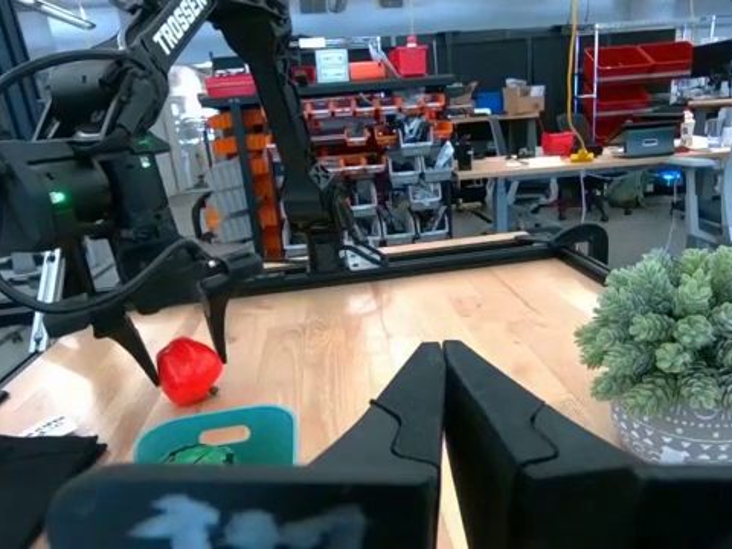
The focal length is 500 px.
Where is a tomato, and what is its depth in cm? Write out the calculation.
Position in the image: (188, 371)
Endpoints: (163, 346), (211, 394)
Apparent size = √((211 - 163)² + (394 - 346)²) = 68 px
True size ≈ 6.1 cm
Distance from the camera = focal length × true size / apparent size = 500 × 6.1 / 68 = 44.9 cm
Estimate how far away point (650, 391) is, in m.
0.284
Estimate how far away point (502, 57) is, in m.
3.771
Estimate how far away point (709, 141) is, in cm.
252.8
